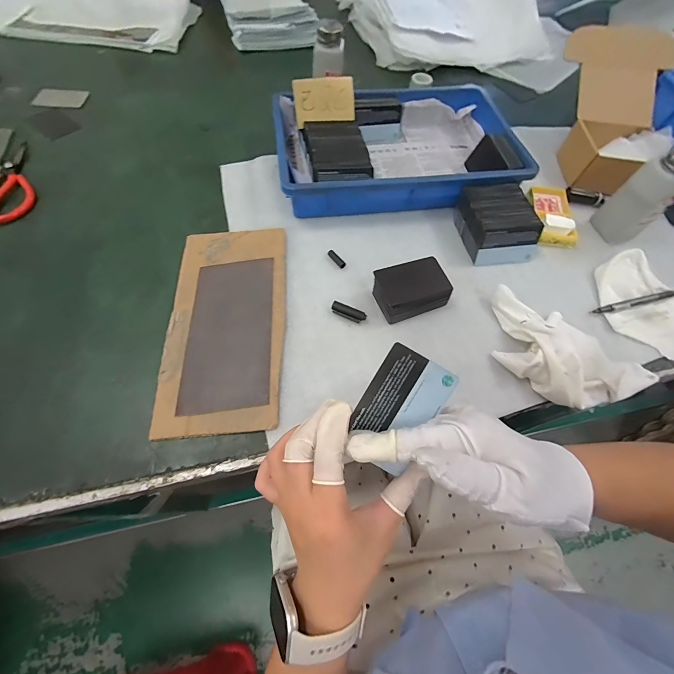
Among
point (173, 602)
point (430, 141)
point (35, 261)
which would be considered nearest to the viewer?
point (35, 261)

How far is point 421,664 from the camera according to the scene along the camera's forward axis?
22.7 centimetres

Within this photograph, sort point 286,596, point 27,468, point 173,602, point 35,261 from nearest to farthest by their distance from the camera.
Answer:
point 286,596, point 27,468, point 35,261, point 173,602

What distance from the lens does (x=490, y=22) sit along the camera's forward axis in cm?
71.7

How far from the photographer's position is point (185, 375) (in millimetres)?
354

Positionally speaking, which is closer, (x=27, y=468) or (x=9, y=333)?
(x=27, y=468)

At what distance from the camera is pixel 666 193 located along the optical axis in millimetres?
413

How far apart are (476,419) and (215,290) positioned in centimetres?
33.7

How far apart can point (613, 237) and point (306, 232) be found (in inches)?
18.09

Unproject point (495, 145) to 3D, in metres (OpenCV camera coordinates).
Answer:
(0.239, -0.288, 0.481)

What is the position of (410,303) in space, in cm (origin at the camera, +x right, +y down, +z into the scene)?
(9.2, -4.2, 39.9)

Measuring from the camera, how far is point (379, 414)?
23.2cm

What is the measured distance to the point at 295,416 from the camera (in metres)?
0.34

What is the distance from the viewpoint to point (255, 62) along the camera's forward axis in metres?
0.69

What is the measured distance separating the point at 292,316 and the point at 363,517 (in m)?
0.25

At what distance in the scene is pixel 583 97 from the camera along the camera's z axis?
1.736ft

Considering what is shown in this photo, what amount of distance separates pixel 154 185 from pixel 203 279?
7.91 inches

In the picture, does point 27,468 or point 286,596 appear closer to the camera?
point 286,596

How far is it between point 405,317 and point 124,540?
1.02 metres

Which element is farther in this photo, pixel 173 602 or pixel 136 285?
pixel 173 602

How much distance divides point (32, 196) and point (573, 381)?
2.481 ft

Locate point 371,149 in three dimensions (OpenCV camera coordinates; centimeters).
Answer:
(6.1, -32.8, 55.9)

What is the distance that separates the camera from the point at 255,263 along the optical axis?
426 millimetres
